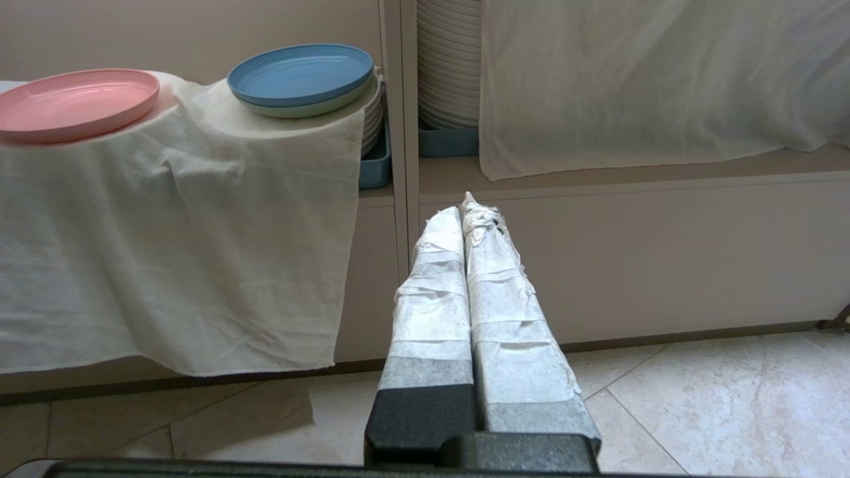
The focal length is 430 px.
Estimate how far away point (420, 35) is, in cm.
54.7
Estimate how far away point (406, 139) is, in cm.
48.5
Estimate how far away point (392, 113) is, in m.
0.47
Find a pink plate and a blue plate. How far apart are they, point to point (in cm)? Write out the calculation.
Pink plate: at (75, 102), depth ~ 56.2 cm
Blue plate: at (301, 74), depth ~ 60.6 cm
Offset across the image ~ 29.6 cm
Depth offset = 60.6 - 56.2 = 4.4 cm
Total distance = sqrt(offset across the image**2 + depth offset**2) = sqrt(29.6**2 + 4.4**2) = 29.9 cm
